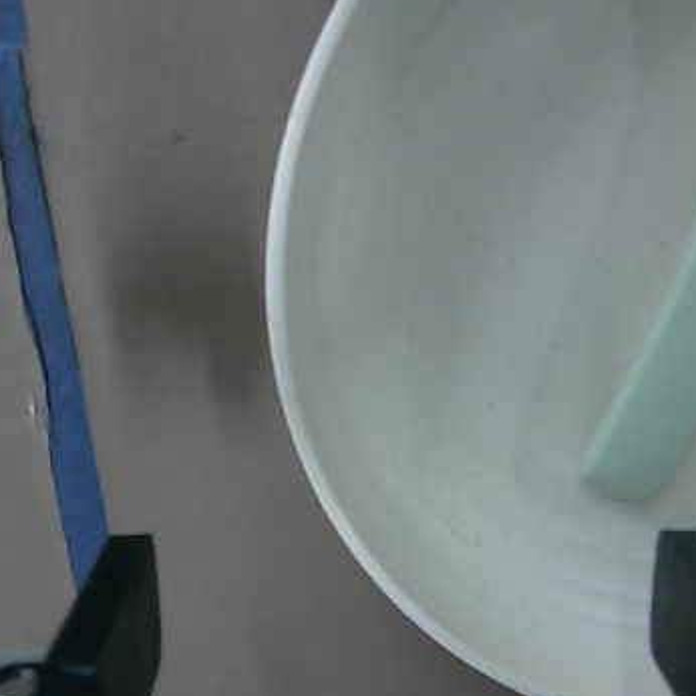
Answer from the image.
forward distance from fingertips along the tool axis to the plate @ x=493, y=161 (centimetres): 4.8
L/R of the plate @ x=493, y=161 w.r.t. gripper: right
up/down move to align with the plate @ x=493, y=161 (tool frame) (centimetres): 6.6 up
